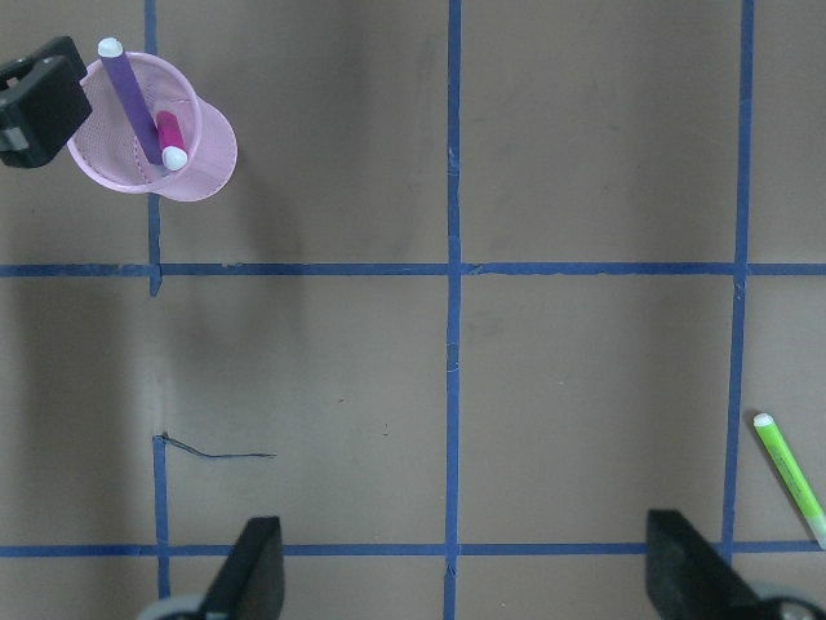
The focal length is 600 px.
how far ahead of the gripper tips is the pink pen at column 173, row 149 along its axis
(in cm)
The pink pen at column 173, row 149 is 25.2 centimeters ahead.
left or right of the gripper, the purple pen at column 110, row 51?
Left, as far as I can tell.
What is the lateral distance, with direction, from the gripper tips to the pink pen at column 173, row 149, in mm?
I'd say 172 millimeters to the left.
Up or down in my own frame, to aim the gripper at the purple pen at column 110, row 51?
Go up.
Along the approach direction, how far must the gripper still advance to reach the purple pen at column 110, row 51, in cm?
Around 19.0 centimeters forward.
